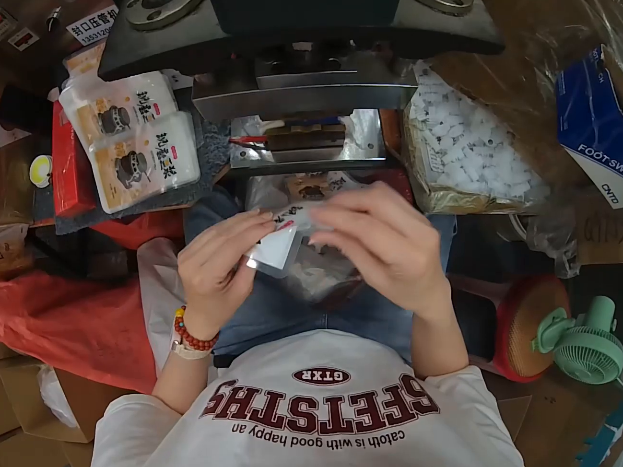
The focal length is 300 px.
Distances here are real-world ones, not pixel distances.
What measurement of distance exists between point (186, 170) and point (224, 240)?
0.197m

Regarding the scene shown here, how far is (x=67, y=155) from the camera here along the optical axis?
1.099 feet

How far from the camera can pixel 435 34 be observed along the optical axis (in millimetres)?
129

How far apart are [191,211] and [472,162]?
1.650 ft

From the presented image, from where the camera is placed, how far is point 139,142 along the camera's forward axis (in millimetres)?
374

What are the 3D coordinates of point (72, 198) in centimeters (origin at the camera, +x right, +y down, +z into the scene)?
(-35.4, -5.2, 33.2)

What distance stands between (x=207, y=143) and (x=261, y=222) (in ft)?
0.679

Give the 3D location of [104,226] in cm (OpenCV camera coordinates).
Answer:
(-48.1, -1.6, 56.6)

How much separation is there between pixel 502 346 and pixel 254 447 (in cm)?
77.5

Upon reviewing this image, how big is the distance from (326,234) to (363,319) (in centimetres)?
37.3

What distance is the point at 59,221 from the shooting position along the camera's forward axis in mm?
376

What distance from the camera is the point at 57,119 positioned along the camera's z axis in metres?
0.336

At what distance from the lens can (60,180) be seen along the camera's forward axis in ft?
1.087

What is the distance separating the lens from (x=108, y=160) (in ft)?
1.187

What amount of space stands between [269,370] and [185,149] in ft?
1.039

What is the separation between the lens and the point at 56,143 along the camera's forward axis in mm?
336

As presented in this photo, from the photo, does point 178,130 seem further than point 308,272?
No

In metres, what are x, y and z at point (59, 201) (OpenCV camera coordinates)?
(-0.381, -0.050, 0.328)

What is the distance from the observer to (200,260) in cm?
23.9
